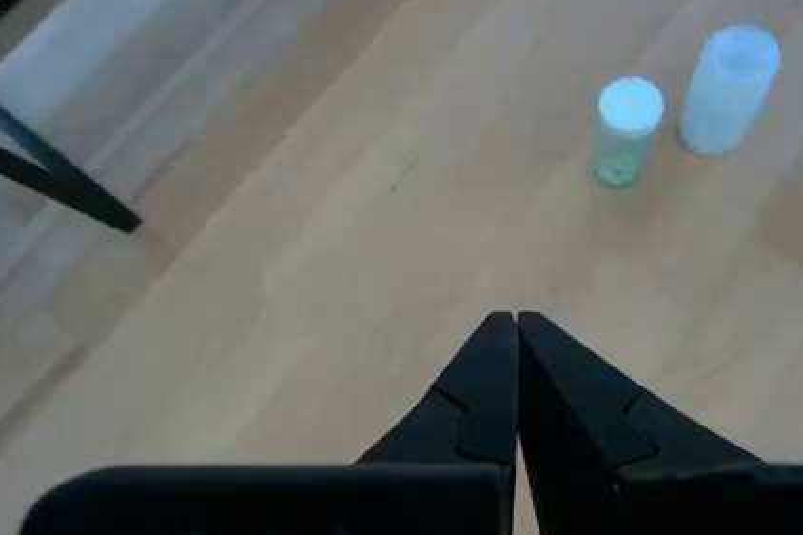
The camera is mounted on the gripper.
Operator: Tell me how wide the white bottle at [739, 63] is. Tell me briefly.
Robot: Something like 3.3 cm.
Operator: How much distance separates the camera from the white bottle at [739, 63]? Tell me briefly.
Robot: About 26.4 cm from the camera.
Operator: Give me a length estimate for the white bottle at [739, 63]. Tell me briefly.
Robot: Estimated 6.6 cm.
